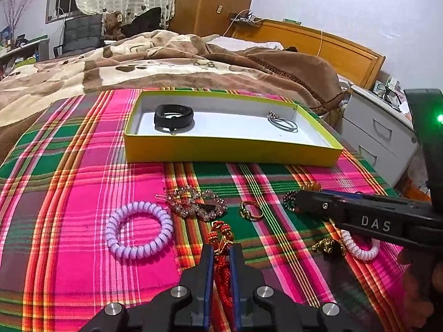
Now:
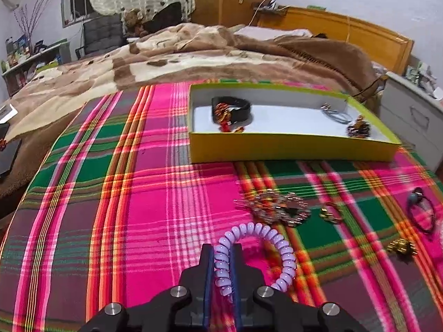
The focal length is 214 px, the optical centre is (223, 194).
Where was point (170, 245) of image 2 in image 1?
[96, 231]
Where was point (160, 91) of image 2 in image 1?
[117, 96]
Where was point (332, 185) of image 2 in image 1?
[258, 186]
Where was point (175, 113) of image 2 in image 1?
[125, 117]
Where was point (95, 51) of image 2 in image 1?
[72, 51]
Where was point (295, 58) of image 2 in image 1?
[260, 69]
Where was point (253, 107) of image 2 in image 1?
[196, 113]
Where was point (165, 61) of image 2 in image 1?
[133, 67]
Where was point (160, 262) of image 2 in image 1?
[86, 244]
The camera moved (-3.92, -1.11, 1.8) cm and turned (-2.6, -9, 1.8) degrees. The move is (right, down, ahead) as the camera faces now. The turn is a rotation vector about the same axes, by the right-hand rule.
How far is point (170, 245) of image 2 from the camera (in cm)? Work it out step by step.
Same point in image 1: (96, 231)
Lens distortion: too large to triangulate
Estimated depth ≈ 14.5 cm
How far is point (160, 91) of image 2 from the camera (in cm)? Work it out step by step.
Same point in image 1: (117, 96)
Lens distortion: too large to triangulate
Estimated depth ≈ 34.9 cm
